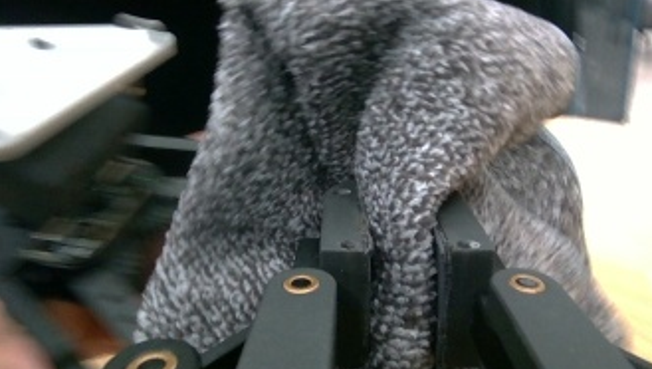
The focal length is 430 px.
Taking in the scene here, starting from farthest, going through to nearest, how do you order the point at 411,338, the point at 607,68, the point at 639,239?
1. the point at 607,68
2. the point at 639,239
3. the point at 411,338

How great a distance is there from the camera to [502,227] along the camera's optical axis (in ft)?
0.319

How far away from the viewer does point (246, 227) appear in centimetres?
9.4

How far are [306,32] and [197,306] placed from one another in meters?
0.060

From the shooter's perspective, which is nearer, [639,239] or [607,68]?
[639,239]

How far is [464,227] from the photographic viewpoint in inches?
3.11

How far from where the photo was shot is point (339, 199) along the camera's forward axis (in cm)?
8.9

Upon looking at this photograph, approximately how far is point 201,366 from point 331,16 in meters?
0.065

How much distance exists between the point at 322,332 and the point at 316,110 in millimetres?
47

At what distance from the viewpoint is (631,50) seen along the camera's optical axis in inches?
61.80

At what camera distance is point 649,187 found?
35.2 cm

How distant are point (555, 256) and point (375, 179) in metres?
0.059

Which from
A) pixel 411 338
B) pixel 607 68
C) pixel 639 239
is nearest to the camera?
pixel 411 338

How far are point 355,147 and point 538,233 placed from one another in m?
0.056

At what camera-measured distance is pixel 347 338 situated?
0.077 m

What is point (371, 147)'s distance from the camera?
3.37 inches

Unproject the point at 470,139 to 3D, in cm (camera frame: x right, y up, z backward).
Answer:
(2.8, 0.9, -8.2)

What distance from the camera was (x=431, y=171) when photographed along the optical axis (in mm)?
81

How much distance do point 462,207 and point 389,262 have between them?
1.9 centimetres

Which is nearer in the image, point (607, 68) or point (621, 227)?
point (621, 227)

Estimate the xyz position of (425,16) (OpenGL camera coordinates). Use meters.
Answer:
(0.019, 0.033, -0.083)

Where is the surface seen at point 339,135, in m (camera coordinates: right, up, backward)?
(0.003, 0.010, -0.091)
